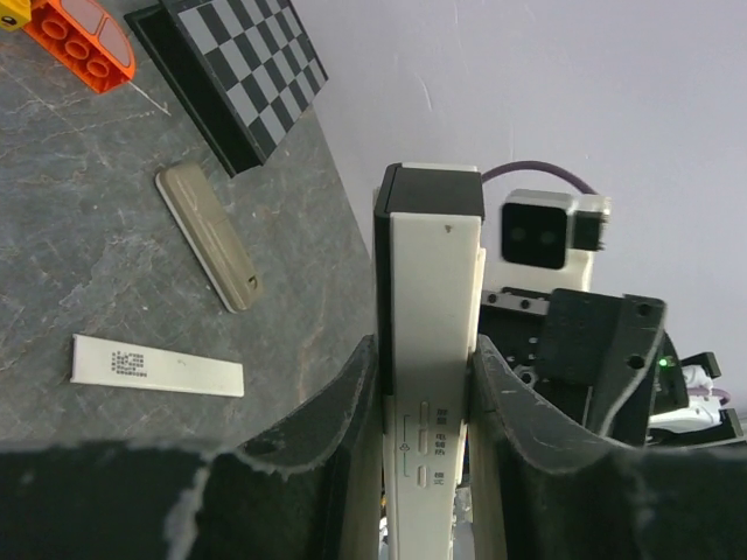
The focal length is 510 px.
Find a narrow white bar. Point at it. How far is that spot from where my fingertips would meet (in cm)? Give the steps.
Where the fingertips would meet: at (427, 344), depth: about 14.9 cm
Narrow white bar: at (114, 364), depth: about 31.6 cm
Ahead = object depth - fingertip depth = 31.6 - 14.9 = 16.7 cm
Right of the fingertips: about -20.0 cm
Down from the fingertips: about 3.4 cm
Distance = sqrt(ahead^2 + right^2 + down^2) = sqrt(16.7^2 + (-20.0)^2 + 3.4^2) = 26.3 cm
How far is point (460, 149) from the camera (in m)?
0.78
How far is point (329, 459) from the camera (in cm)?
6.4
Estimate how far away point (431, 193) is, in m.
0.11
